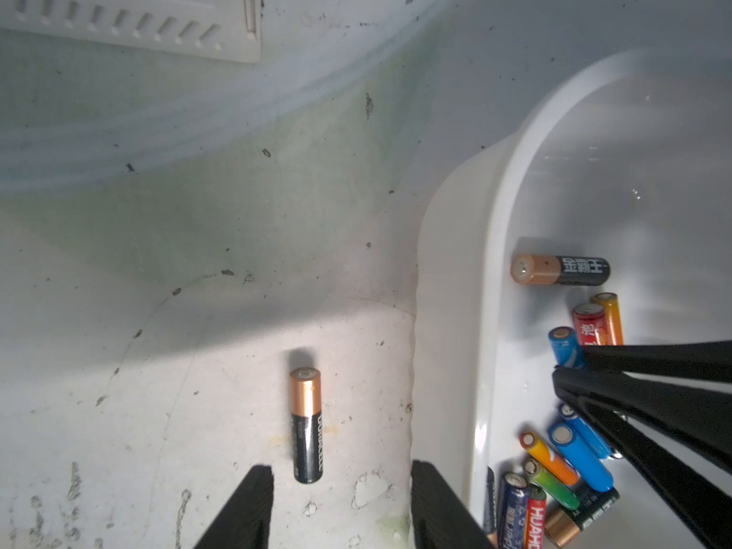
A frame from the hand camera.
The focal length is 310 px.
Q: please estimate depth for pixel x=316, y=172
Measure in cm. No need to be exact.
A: 13 cm
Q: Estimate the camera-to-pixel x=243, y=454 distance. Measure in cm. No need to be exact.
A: 14 cm
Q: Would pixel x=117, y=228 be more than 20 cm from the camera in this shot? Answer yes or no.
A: no
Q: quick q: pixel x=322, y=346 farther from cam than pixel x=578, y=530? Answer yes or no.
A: no
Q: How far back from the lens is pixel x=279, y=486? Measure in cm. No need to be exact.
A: 14 cm
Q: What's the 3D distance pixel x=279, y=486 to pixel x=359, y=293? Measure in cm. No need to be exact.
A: 10 cm
